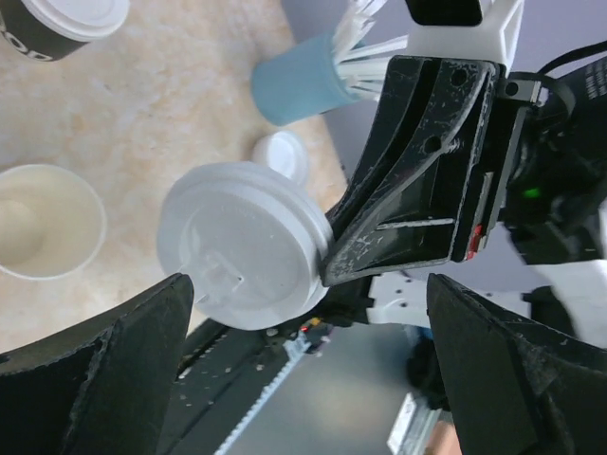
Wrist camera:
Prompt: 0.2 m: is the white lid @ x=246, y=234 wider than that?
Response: no

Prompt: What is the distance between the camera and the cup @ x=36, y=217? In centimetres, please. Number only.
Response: 39.7

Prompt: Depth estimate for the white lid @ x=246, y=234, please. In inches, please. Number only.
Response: 7.0

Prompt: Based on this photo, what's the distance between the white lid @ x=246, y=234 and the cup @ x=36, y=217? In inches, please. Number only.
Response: 12.7

